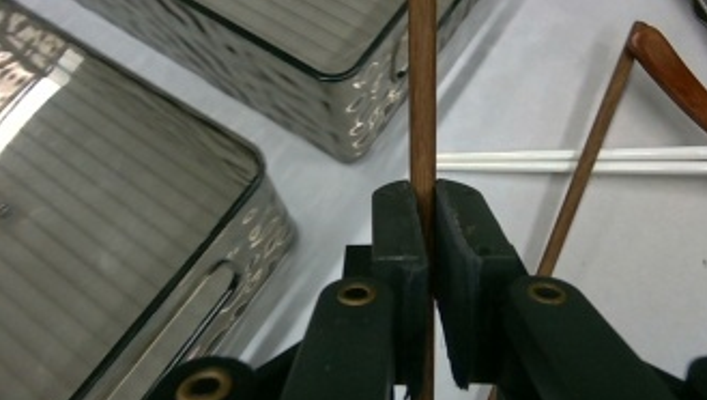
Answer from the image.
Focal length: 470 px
Q: How far from the camera would you say point (684, 192) is (m)? Digits only.
A: 0.217
Q: If I drew a straight line from the stick at (424, 67) to point (383, 67), how long would it be (m)? Digits only.
A: 0.101
Q: Compare the depth of the stick at (424, 67) and point (164, 345); which is closer to the camera?
A: stick at (424, 67)
Q: Range to point (102, 278) (m)? Digits only.
A: 0.223
Q: Depth difference? point (123, 160) vs. point (261, 74). In m, please. Digits only.
A: 0.047
Q: Need the closer of point (243, 151) and point (383, 67) to the camera.
A: point (243, 151)
Q: In the actual world, point (123, 160) is how far from point (243, 151) (m)? Digits only.
A: 0.115
Q: Please estimate how far point (164, 345) lies from point (261, 74). In m, please. Digits only.
A: 0.110
